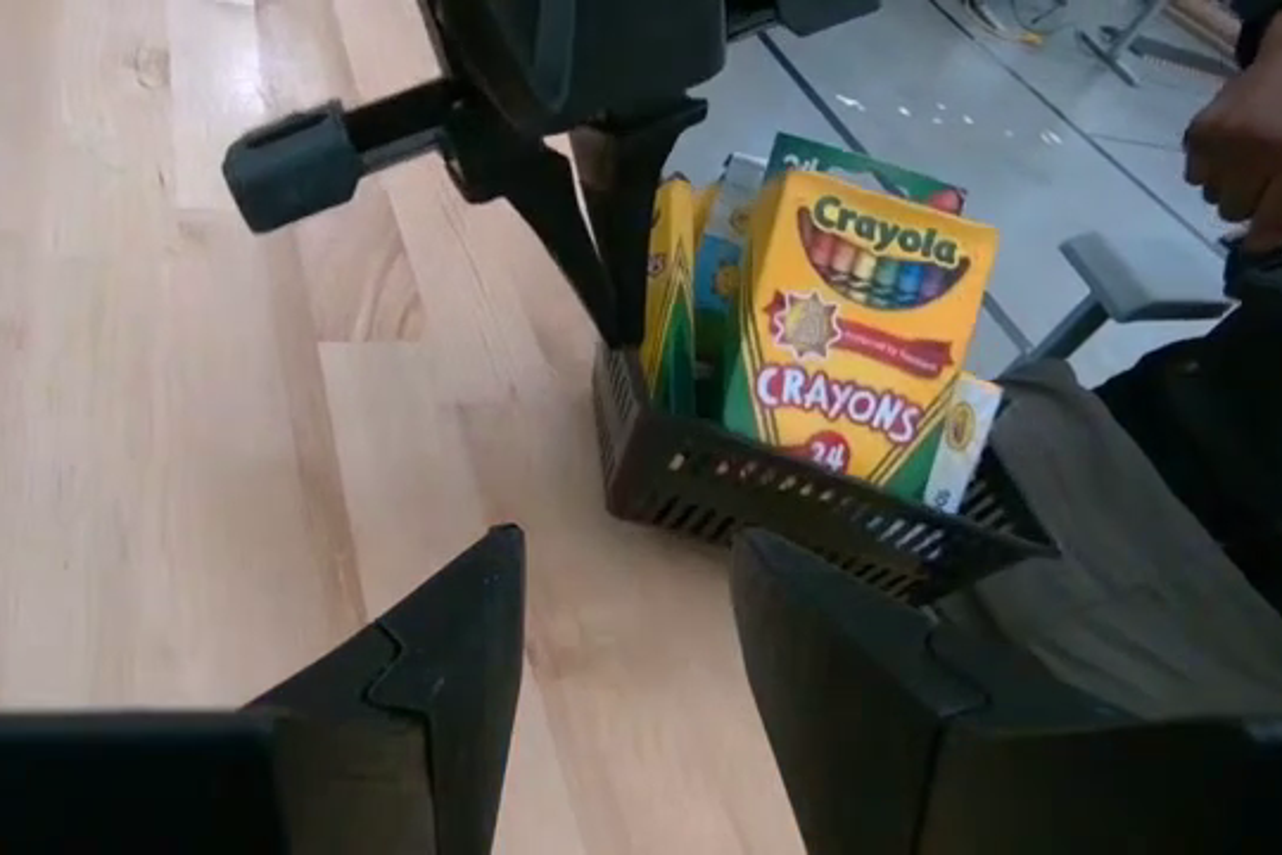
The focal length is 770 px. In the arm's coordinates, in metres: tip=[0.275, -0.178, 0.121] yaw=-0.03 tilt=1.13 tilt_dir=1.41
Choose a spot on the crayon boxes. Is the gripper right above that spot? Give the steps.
Crayon boxes: pixel (843, 312)
Where the gripper would land: (468, 841)
Error right in the picture ≈ 0.086 m
Error up in the picture ≈ 0.128 m
Picture right, in the arm's axes = (cos(yaw), sin(yaw)) = (cos(-0.03), sin(-0.03)) = (1.000, -0.030)
Picture up, in the arm's axes = (-sin(yaw), cos(yaw)) = (0.030, 1.000)
Move = error right · picture right + error up · picture up = 0.086 · (1.000, -0.030) + 0.128 · (0.030, 1.000) = (0.090, 0.125) m
Goal = tip + move = (0.275, -0.178) + (0.090, 0.125) = (0.365, -0.053) m
Distance to move = √(0.090² + 0.125²) = 0.154 m
Lined up (within 0.02 m)? 0.154 ≥ 0.02, so no
